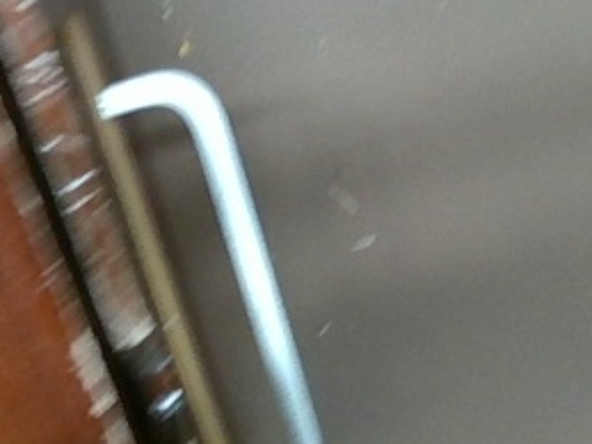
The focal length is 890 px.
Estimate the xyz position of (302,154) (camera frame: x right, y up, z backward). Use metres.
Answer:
(0.002, 0.030, -0.420)

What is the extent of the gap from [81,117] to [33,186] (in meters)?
0.029

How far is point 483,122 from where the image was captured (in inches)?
16.79

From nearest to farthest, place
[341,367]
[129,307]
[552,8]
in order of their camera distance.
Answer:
[129,307] → [552,8] → [341,367]

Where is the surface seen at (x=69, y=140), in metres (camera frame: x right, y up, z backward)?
(-0.055, 0.019, -0.214)

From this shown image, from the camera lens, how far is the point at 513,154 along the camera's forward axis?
432 mm

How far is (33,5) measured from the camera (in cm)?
20.6

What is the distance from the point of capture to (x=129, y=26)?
39.6 centimetres

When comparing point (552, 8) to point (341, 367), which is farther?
point (341, 367)

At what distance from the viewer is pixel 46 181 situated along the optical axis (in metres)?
0.211

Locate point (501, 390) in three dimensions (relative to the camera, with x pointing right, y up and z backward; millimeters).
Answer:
(105, -88, -463)

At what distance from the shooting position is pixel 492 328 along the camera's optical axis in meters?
0.454

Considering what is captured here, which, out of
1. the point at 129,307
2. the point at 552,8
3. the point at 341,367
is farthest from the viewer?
the point at 341,367

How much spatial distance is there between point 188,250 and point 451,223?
12.7cm

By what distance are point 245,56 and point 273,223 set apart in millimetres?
78

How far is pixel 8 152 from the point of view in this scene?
199 mm

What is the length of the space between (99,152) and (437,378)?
0.876 feet

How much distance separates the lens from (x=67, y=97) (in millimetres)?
213

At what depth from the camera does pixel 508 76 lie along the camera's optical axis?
423 mm

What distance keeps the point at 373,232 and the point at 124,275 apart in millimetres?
223
